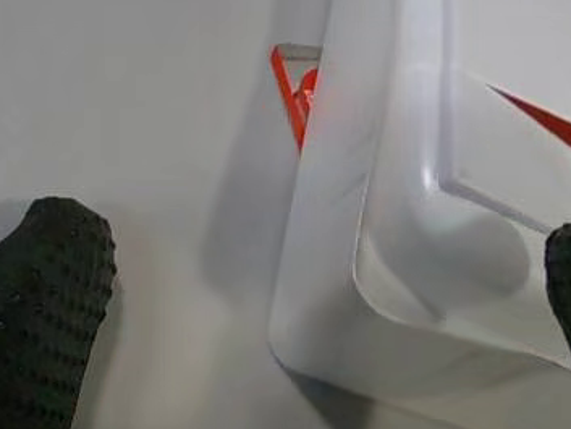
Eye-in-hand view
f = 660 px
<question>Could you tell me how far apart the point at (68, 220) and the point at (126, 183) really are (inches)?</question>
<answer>~1.1 inches</answer>
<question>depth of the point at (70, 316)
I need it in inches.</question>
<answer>~3.2 inches</answer>
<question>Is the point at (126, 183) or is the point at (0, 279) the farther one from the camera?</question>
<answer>the point at (126, 183)</answer>
